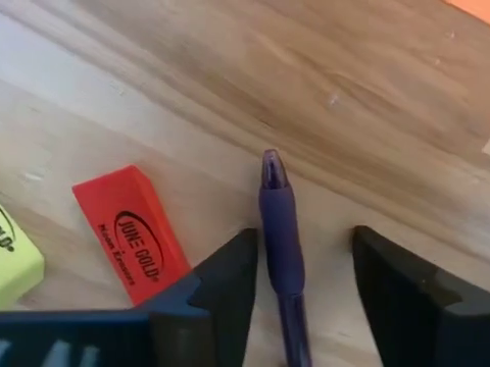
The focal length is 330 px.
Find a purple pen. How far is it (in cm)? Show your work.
Pixel: (283, 256)
Edges: (266, 261), (302, 256)
Apparent size = √((302 - 266)² + (261 - 256)²) = 36 px
Actual size ≈ 1.0 cm
Distance from the camera = focal length × actual size / apparent size = 330 × 1.0 / 36 = 9.2 cm
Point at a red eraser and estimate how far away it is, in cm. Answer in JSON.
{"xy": [133, 233], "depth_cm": 9.3}
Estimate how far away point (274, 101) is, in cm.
8.9
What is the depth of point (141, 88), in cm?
8.6
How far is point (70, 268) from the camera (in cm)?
10.0
